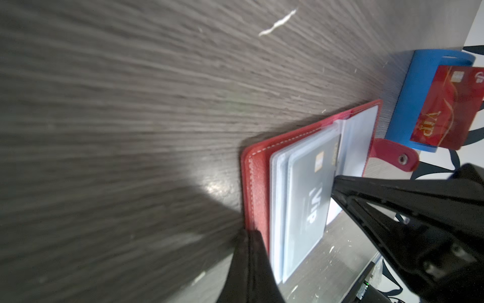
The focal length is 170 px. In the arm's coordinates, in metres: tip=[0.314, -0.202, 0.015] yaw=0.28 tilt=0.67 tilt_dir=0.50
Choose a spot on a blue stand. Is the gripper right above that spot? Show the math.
Blue stand: at (414, 105)
Spot straight below the gripper: (243, 242)
Gap right in the picture ≈ 0.233 m
Gap up in the picture ≈ 0.058 m
Picture right, in the arm's axes = (cos(yaw), sin(yaw)) = (cos(0.28), sin(0.28)) = (0.961, 0.276)
Picture up, in the arm's axes = (-sin(yaw), cos(yaw)) = (-0.276, 0.961)
Move = gap right * picture right + gap up * picture up = 0.233 * (0.961, 0.276) + 0.058 * (-0.276, 0.961) = (0.208, 0.120) m
Goal = tip + move = (0.314, -0.202) + (0.208, 0.120) = (0.522, -0.082) m
Length of the move = sqrt(0.208^2 + 0.120^2) = 0.240 m
Lined up (within 0.02 m)? 0.240 >= 0.02, so no
